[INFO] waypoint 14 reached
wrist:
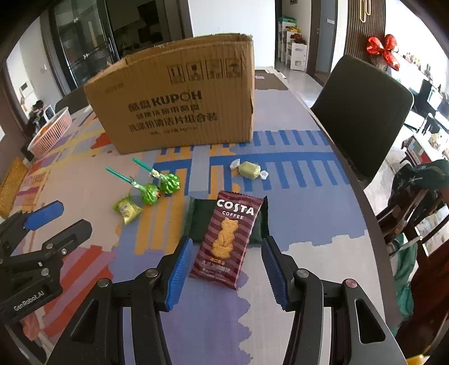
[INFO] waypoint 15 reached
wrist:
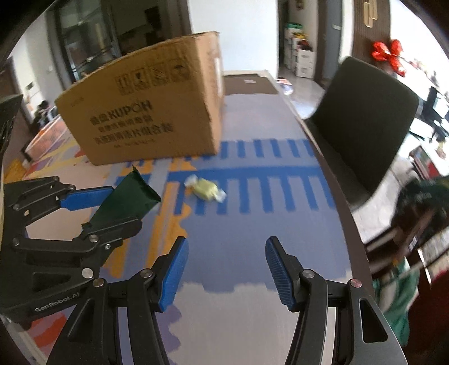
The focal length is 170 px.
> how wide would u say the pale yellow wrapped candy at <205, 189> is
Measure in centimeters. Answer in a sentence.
For the pale yellow wrapped candy at <205, 189>, the width is 2.2 cm.
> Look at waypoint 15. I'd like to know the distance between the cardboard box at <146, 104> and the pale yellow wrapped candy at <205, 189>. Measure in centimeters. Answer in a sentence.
The pale yellow wrapped candy at <205, 189> lies at a distance from the cardboard box at <146, 104> of about 11.4 cm.
